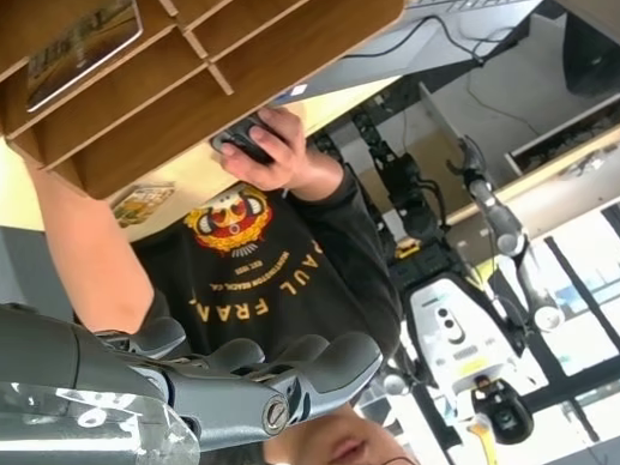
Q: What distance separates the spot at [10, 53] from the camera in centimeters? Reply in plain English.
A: The scene depth at the spot at [10, 53] is 18.6 centimeters.
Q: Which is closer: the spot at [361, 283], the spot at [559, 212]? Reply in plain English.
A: In the depth comparison of the spot at [361, 283] and the spot at [559, 212], the closer one is the spot at [361, 283].
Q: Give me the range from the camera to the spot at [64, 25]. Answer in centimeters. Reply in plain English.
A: From the viewpoint of this photo, the spot at [64, 25] is 18.4 centimeters away.
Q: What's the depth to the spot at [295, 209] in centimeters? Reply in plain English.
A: The distance from the camera to the spot at [295, 209] comes out to 75.9 centimeters.
